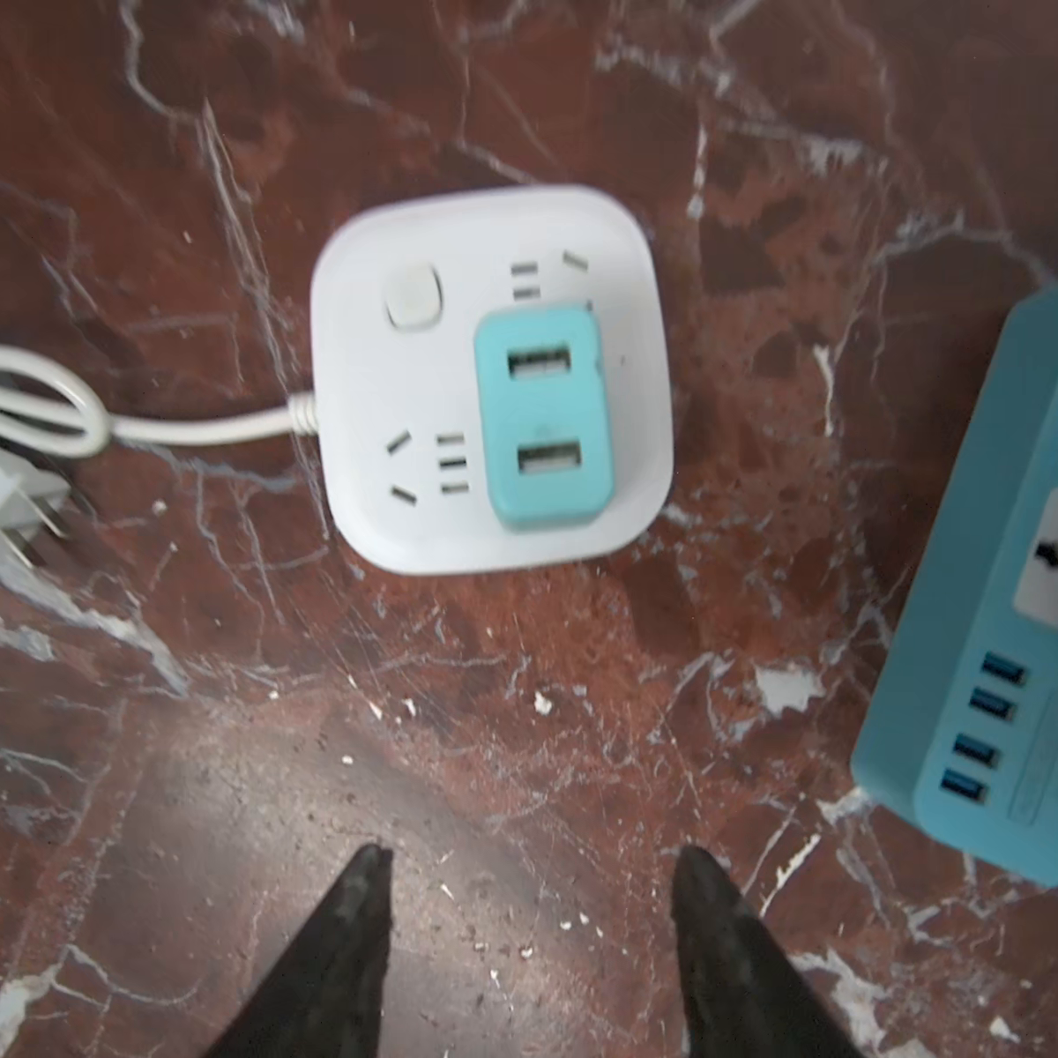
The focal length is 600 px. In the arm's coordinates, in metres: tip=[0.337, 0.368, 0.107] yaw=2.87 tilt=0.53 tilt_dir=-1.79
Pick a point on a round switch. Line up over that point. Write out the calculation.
Round switch: at (413, 296)
Spot straight below the gripper: (526, 720)
Error right in the picture ≈ -0.030 m
Error up in the picture ≈ 0.116 m
Picture right, in the arm's axes = (cos(yaw), sin(yaw)) = (cos(2.87), sin(2.87)) = (-0.963, 0.268)
Picture up, in the arm's axes = (-sin(yaw), cos(yaw)) = (-0.268, -0.963)
Move = error right × picture right + error up × picture up = -0.030 × (-0.963, 0.268) + 0.116 × (-0.268, -0.963) = (-0.002, -0.120) m
Goal = tip + move = (0.337, 0.368) + (-0.002, -0.120) = (0.335, 0.248) m
Length of the move = √((-0.002)² + (-0.120)²) = 0.120 m
Lined up before the move (within 0.02 m)? 0.120 ≥ 0.02, so no
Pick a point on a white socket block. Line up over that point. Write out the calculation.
White socket block: at (377, 404)
Spot straight below the gripper: (526, 720)
Error right in the picture ≈ -0.040 m
Error up in the picture ≈ 0.088 m
Picture right, in the arm's axes = (cos(yaw), sin(yaw)) = (cos(2.87), sin(2.87)) = (-0.963, 0.268)
Picture up, in the arm's axes = (-sin(yaw), cos(yaw)) = (-0.268, -0.963)
Move = error right × picture right + error up × picture up = -0.040 × (-0.963, 0.268) + 0.088 × (-0.268, -0.963) = (0.015, -0.095) m
Goal = tip + move = (0.337, 0.368) + (0.015, -0.095) = (0.352, 0.273) m
Length of the move = √(0.015² + (-0.095)²) = 0.096 m
Lined up before the move (within 0.02 m)? 0.096 ≥ 0.02, so no
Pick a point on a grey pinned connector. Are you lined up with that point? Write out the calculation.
Grey pinned connector: at (3, 523)
Spot straight below the gripper: (526, 720)
Error right in the picture ≈ -0.161 m
Error up in the picture ≈ 0.060 m
Picture right, in the arm's axes = (cos(yaw), sin(yaw)) = (cos(2.87), sin(2.87)) = (-0.963, 0.268)
Picture up, in the arm's axes = (-sin(yaw), cos(yaw)) = (-0.268, -0.963)
Move = error right × picture right + error up × picture up = -0.161 × (-0.963, 0.268) + 0.060 × (-0.268, -0.963) = (0.139, -0.101) m
Goal = tip + move = (0.337, 0.368) + (0.139, -0.101) = (0.476, 0.267) m
Length of the move = √(0.139² + (-0.101)²) = 0.172 m
Lined up (within 0.02 m)? 0.172 ≥ 0.02, so no
